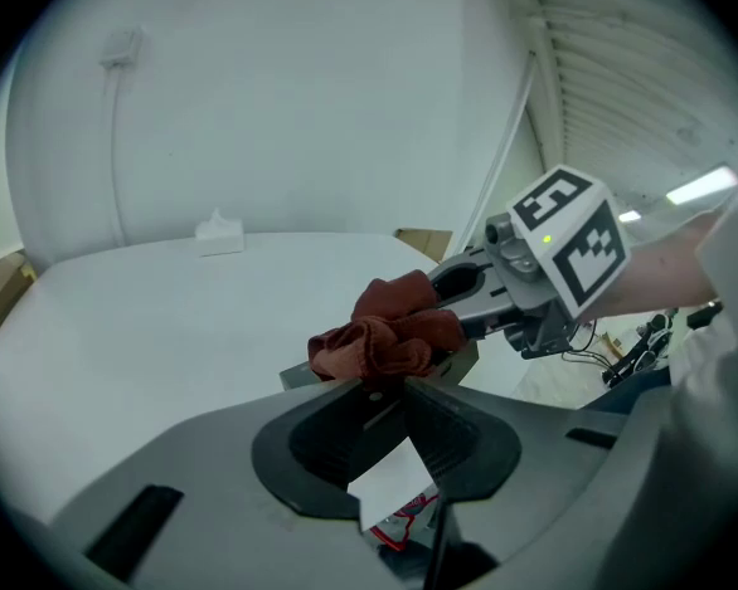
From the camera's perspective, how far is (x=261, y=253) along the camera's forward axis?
0.387m

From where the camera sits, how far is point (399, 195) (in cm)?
79.8

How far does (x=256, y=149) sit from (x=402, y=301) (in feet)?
1.862

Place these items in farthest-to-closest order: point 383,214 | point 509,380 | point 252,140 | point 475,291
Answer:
point 383,214 → point 252,140 → point 509,380 → point 475,291

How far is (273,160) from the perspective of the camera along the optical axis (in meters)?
0.437

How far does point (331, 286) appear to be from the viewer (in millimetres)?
354

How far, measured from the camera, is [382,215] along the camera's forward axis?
81.2 centimetres

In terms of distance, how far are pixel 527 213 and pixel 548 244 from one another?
0.039 m

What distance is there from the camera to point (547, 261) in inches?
3.23

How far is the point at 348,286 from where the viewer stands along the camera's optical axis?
1.202 ft

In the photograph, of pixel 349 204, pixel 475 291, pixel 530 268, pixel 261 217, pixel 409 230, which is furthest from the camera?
pixel 409 230

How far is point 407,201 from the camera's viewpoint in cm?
85.0

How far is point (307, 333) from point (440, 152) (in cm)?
101.2

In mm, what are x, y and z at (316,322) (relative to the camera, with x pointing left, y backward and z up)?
(78, -277, -41)

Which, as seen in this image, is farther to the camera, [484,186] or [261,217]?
[484,186]

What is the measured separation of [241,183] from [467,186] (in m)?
1.283

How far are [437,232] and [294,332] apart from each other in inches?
45.21

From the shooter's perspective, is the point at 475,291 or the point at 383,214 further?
the point at 383,214

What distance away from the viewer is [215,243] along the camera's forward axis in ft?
1.057

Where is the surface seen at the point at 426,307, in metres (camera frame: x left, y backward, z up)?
(-0.049, -0.159, -0.011)

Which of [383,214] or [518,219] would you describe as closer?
[518,219]

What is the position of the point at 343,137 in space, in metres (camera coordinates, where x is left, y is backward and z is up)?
(0.089, -0.501, 0.506)

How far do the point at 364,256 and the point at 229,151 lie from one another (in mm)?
459
